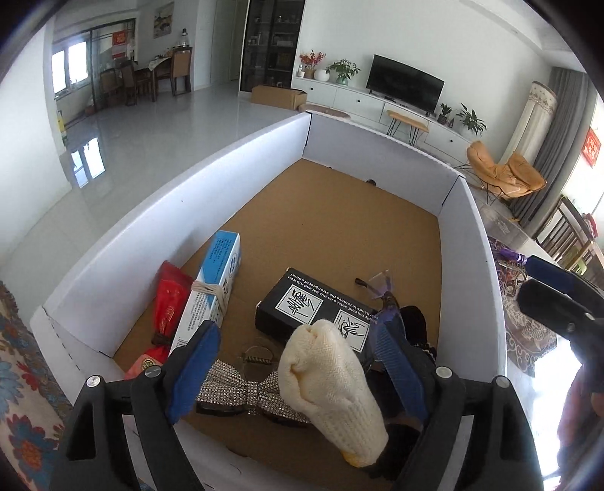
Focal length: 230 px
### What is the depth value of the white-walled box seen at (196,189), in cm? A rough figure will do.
21

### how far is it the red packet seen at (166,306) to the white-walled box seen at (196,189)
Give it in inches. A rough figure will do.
5

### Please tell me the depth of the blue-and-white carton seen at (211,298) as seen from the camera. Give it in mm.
180

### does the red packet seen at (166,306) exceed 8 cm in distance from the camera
Yes

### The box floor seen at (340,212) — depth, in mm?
336

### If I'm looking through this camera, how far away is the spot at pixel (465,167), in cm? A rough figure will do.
178

